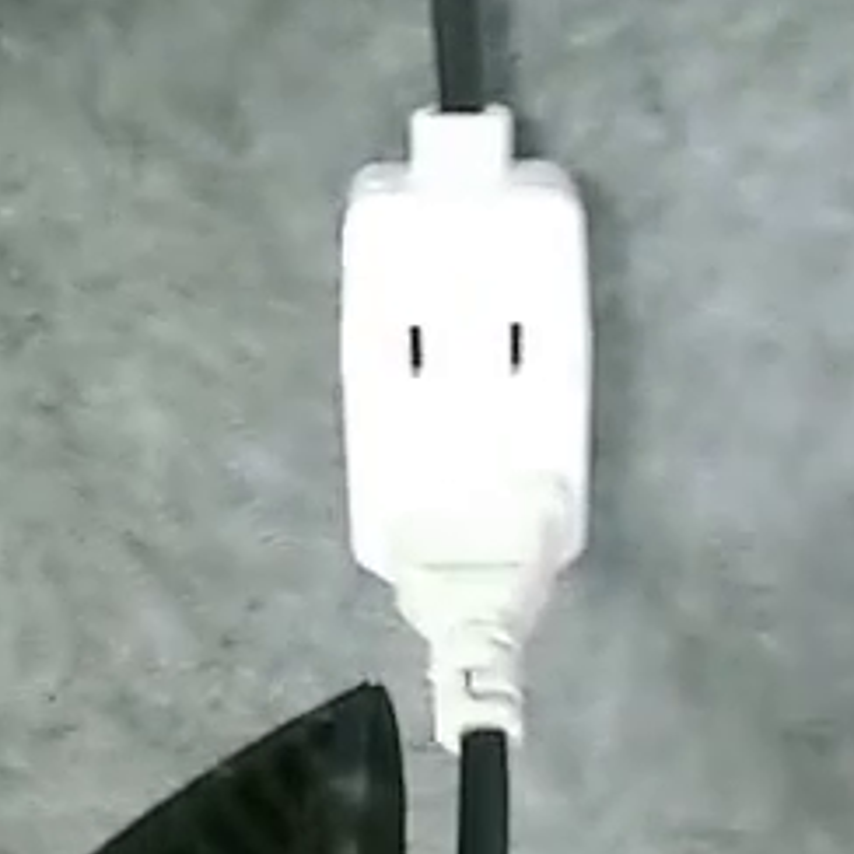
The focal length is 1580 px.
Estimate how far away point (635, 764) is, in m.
0.257
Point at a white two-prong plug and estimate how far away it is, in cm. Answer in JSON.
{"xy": [463, 236], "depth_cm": 20.1}
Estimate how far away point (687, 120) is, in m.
0.216
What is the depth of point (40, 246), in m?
0.212
